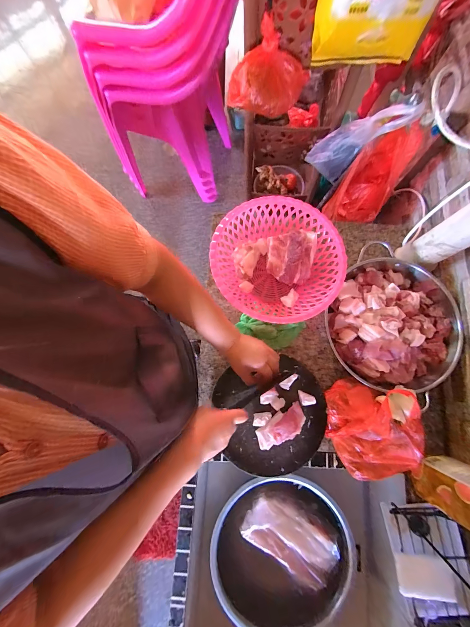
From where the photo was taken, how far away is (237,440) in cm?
54.7

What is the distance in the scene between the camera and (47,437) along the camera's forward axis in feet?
0.657

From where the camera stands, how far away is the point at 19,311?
0.581 feet

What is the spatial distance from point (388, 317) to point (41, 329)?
2.015 ft

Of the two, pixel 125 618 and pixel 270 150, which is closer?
pixel 270 150

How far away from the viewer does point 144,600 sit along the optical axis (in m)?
1.134

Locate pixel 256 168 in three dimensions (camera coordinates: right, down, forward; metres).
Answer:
(0.101, -0.688, 1.201)

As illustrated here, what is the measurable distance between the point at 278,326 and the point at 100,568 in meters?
0.508

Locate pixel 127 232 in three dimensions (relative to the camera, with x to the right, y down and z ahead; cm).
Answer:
(-12.1, -9.1, 28.4)

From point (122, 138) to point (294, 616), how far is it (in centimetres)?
178.7

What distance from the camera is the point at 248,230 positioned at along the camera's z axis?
66.7cm

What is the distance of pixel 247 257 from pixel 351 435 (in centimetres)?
47.4

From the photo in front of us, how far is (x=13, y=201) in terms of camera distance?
17.5cm

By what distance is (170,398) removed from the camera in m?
0.325

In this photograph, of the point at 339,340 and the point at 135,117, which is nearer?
the point at 339,340

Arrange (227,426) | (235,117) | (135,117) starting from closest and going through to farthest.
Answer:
(227,426), (135,117), (235,117)

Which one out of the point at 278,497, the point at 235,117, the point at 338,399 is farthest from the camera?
the point at 235,117

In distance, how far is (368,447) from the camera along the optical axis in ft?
1.751

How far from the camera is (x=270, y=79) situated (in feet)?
1.927

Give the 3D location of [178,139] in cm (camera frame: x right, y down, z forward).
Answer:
(-26.1, -80.6, 117.2)

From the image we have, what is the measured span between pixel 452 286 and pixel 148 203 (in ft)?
4.994

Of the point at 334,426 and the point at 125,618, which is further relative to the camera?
the point at 125,618

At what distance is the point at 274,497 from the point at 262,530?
76 millimetres
